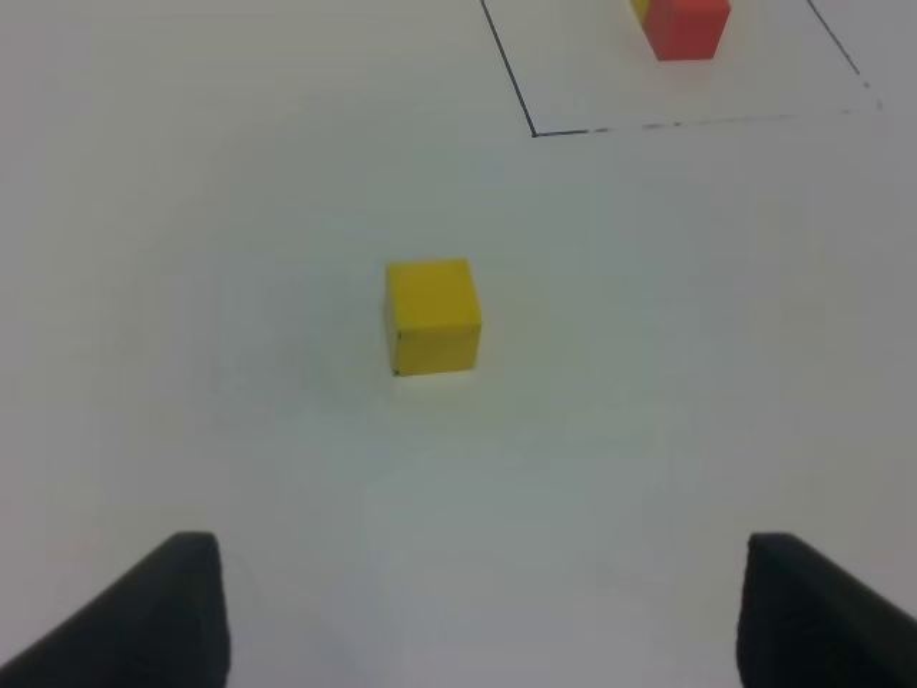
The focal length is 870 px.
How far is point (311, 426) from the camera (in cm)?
40.6
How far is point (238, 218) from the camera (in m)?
0.479
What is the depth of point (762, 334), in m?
0.453
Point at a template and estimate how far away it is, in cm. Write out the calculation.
Position in the image: (602, 89)
Edges: (506, 68), (857, 68)
Apparent span = 857 − 506 = 351 px
Real span ≈ 24.0 cm
Distance = focal length × real span ÷ apparent span = 870 × 24.0 ÷ 351 = 59.5 cm
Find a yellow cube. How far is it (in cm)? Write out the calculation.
Position in the image: (430, 314)
Edges: (428, 260), (438, 373)
Apparent span = √((438 − 428)² + (373 − 260)²) = 113 px
Real span ≈ 5.5 cm
Distance = focal length × real span ÷ apparent span = 870 × 5.5 ÷ 113 = 42.3 cm
